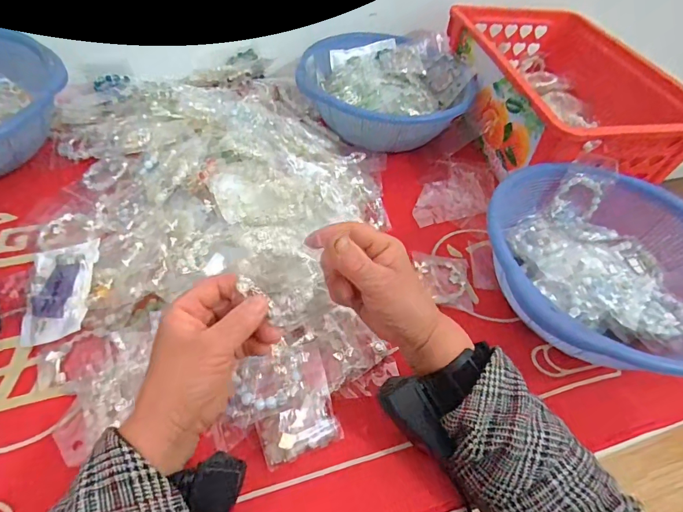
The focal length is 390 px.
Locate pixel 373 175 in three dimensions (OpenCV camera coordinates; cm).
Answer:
(4.6, -11.5, 56.5)

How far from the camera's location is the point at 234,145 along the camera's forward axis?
468 millimetres

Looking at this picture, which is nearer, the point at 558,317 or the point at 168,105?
the point at 558,317

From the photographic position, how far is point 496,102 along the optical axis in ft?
1.83

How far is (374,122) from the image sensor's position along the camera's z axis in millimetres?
548

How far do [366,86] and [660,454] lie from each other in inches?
58.80

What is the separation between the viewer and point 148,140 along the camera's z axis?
0.49 meters

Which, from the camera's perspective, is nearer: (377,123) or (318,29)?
(377,123)

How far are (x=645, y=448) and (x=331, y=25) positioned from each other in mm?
1576

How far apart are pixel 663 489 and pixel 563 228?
137.7 cm

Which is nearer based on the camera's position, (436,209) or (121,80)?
(436,209)

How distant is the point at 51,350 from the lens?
14.11 inches

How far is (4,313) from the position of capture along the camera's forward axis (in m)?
0.38

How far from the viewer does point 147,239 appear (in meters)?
0.40

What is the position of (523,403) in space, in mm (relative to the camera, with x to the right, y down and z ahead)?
(137, 111, 297)

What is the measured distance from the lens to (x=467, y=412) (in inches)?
11.20

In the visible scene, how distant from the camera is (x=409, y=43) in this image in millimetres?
644

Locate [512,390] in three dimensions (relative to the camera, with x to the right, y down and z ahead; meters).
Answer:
(0.131, 0.103, 0.302)

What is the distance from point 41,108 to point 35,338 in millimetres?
274

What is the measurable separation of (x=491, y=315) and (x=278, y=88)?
468 millimetres

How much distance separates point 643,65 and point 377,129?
0.40m

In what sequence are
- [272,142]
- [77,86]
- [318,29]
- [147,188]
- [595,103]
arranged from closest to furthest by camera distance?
[147,188], [272,142], [77,86], [595,103], [318,29]

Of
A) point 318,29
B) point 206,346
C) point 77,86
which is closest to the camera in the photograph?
point 206,346
